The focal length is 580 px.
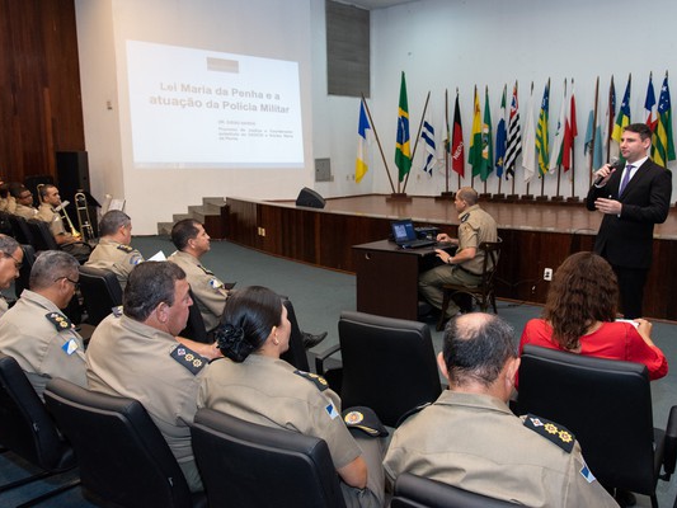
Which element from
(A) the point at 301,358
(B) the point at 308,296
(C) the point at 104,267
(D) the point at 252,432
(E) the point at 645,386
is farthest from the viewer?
(B) the point at 308,296

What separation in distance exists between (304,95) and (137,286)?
9165 mm

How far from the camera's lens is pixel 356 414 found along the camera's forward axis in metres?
1.80

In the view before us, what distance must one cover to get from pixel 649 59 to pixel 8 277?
944 centimetres

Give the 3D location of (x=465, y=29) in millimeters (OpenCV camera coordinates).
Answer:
(2408, -4253, 11028)

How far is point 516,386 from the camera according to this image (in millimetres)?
2199

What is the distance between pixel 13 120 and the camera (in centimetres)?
920

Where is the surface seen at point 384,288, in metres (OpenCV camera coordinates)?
(0.37, 0.28, 4.65)

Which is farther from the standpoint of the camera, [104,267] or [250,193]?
[250,193]

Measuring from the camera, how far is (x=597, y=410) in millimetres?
1806

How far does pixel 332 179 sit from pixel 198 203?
3.18 metres

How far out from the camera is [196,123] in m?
9.23

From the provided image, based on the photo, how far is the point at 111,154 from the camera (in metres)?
9.11

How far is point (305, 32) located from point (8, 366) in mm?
9795

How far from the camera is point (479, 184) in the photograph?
36.3 ft

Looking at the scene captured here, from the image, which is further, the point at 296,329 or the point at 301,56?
the point at 301,56

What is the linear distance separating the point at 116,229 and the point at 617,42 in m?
8.70

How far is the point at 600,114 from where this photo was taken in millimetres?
9413

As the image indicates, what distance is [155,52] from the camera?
29.1 ft

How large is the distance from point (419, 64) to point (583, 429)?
1081cm

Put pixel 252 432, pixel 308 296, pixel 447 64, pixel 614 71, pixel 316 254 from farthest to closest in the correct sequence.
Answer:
pixel 447 64, pixel 614 71, pixel 316 254, pixel 308 296, pixel 252 432

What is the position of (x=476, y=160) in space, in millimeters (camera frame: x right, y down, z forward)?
(2524, -1703, 10608)

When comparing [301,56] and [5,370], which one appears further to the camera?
[301,56]
